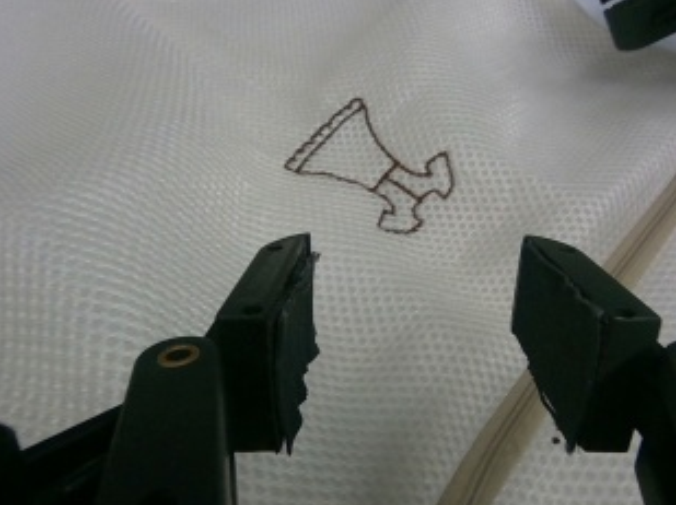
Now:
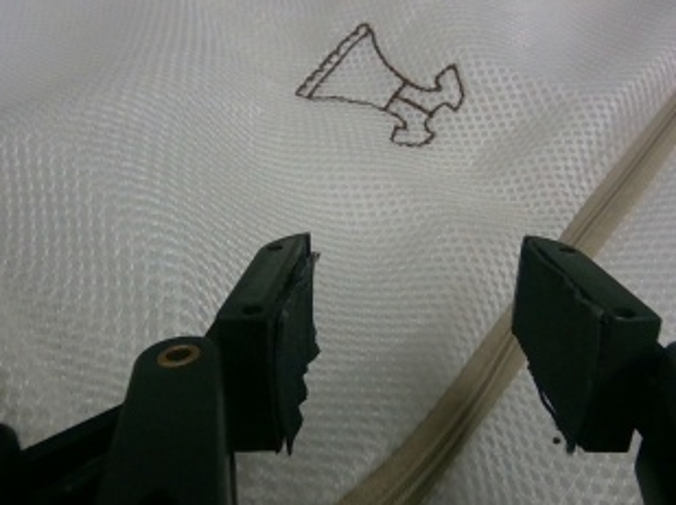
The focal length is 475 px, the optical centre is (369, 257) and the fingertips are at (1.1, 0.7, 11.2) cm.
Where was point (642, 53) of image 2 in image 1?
[628, 156]
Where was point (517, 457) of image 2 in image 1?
out of view
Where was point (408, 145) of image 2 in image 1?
[395, 232]
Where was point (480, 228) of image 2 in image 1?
[464, 330]
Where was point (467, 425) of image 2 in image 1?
out of view
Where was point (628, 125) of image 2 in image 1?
[613, 230]
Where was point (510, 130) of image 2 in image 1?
[498, 224]
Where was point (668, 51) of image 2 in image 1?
[652, 155]
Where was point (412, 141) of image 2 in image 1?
[399, 227]
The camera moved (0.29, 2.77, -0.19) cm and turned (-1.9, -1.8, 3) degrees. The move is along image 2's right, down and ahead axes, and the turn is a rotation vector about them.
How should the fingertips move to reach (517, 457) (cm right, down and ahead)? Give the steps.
Same point in image 1: out of view, so can't triangulate
Depth ≈ 14.0 cm
Right of the camera = (x − centre x) × depth ÷ focal length = (517 − 369) × 14.0 ÷ 475 = 4.4 cm
Down from the camera = (y − centre y) × depth ÷ focal length = (457 − 257) × 14.0 ÷ 475 = 5.9 cm
Offset = (right, down, depth) − fingertips = (4.4, 5.9, 14.0) − (1.1, 0.7, 11.2) = (3.3, 5.2, 2.8) cm
Between the fingers? no
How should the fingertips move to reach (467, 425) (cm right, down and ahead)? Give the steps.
Same point in image 1: out of view, so can't triangulate
Depth ≈ 14.6 cm
Right of the camera = (x − centre x) × depth ÷ focal length = (467 − 369) × 14.6 ÷ 475 = 3.0 cm
Down from the camera = (y − centre y) × depth ÷ focal length = (425 − 257) × 14.6 ÷ 475 = 5.2 cm
Offset = (right, down, depth) − fingertips = (3.0, 5.2, 14.6) − (1.1, 0.7, 11.2) = (1.9, 4.5, 3.4) cm
Between the fingers? no
